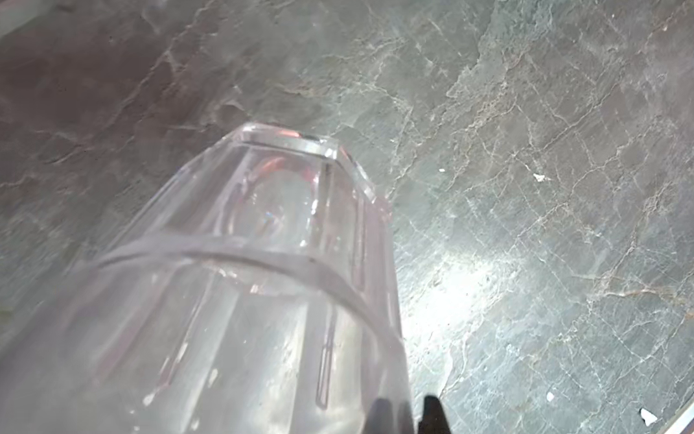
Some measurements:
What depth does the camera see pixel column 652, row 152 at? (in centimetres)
That's 25.9 cm.

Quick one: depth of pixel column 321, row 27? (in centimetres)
Depth: 22.1 cm.

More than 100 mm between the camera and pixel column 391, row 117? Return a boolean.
True

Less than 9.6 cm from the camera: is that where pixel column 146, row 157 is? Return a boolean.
False

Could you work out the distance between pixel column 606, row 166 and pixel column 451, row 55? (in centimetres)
Best guess: 12.0 cm.

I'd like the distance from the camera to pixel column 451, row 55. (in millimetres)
About 232 mm from the camera.

